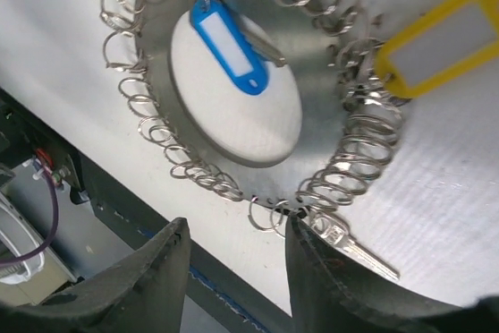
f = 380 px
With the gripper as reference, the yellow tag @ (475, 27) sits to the right.
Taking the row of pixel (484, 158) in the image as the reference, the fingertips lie below it.
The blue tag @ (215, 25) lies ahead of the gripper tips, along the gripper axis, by 78 mm.
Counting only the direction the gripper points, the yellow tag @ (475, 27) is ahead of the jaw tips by 23 mm.
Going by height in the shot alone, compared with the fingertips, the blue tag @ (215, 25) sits higher.
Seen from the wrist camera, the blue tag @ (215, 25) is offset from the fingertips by 8 mm left.
